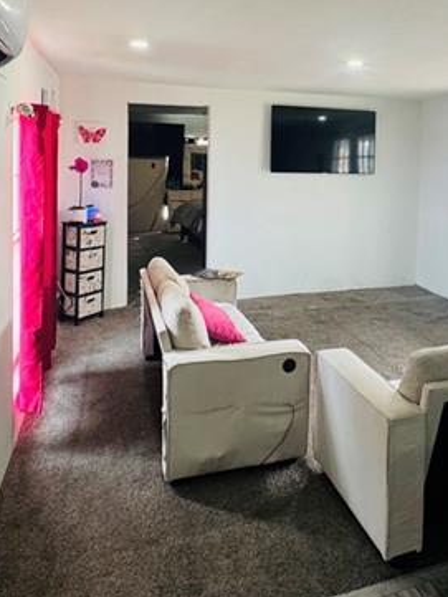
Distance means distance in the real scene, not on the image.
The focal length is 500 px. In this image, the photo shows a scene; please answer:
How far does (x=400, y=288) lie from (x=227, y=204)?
2.41 metres

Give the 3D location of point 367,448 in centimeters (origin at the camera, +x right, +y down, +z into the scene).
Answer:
(60, 58, 218)

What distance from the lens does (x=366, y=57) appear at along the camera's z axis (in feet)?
10.4

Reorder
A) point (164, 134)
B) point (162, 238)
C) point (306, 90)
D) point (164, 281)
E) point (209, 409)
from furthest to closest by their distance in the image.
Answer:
point (162, 238), point (164, 134), point (306, 90), point (164, 281), point (209, 409)

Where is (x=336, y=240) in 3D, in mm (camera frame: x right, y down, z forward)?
(1360, -734, 5824)

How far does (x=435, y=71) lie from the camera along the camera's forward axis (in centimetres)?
360

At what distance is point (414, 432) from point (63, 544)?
149 cm

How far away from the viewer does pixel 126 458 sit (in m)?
2.95

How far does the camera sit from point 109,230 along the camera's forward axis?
5126 millimetres

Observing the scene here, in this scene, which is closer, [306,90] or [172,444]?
[172,444]

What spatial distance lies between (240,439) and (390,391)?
839mm

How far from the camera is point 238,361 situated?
254 cm

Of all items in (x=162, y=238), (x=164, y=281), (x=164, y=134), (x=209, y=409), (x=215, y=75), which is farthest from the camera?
(x=162, y=238)

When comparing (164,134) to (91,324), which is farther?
(164,134)

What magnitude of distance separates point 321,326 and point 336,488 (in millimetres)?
2322

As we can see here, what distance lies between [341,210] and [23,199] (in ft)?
12.5

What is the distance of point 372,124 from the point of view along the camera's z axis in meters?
5.43

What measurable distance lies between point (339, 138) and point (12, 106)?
3.81 m

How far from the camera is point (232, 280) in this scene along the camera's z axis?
4.28 m

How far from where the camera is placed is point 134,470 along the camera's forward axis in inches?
112

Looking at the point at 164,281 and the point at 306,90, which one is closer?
the point at 164,281

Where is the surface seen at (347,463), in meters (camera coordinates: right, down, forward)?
(0.57, 0.69, 2.40)

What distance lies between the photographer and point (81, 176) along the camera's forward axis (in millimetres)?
4957
